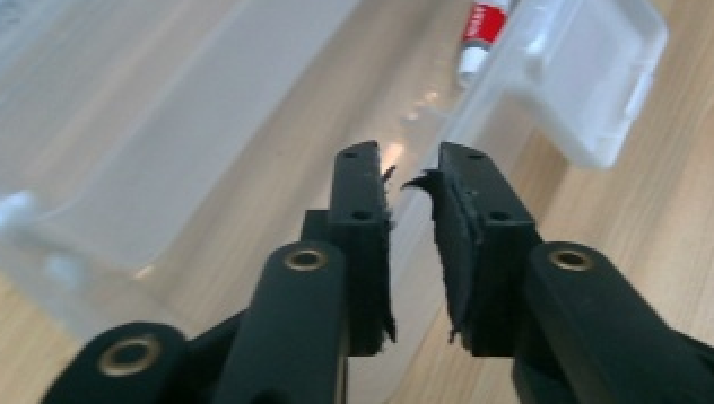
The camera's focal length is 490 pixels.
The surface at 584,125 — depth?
Approximately 16.5 centimeters.
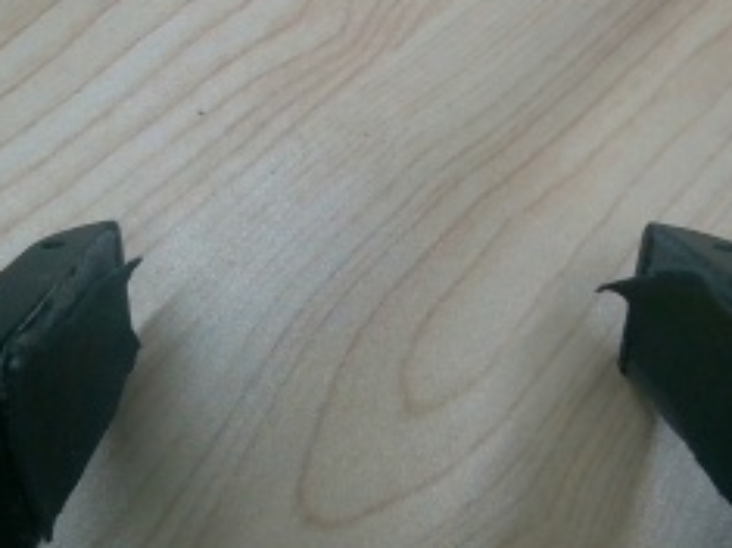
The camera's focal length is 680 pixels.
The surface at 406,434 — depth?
Approximately 9.8 centimeters.
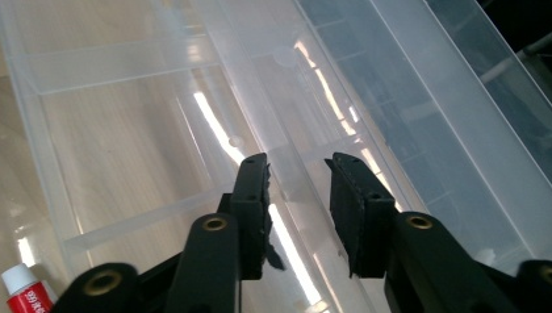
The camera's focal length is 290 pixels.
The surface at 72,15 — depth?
Approximately 29.2 centimeters.
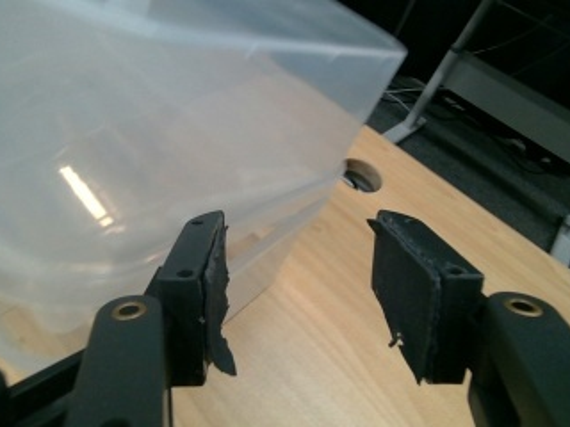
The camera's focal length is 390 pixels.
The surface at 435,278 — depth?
Approximately 7.3 centimeters.
